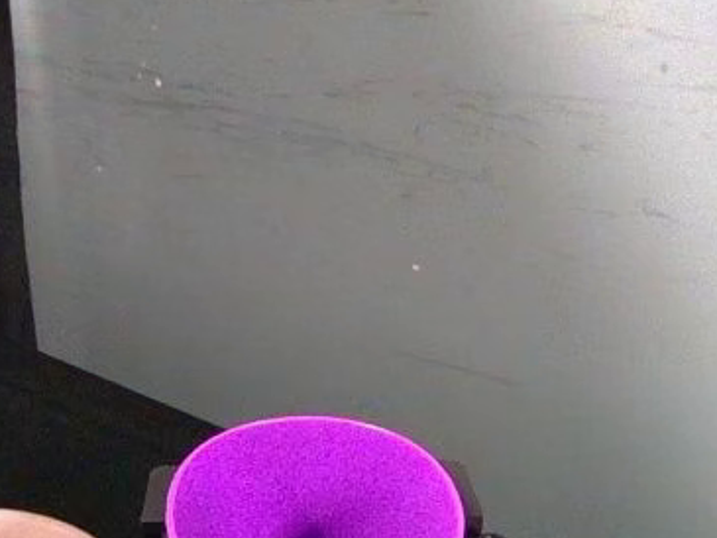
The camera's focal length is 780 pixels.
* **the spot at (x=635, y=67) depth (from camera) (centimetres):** 64.7
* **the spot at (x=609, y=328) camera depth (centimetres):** 71.5
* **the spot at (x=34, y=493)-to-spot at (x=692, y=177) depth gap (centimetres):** 21.4
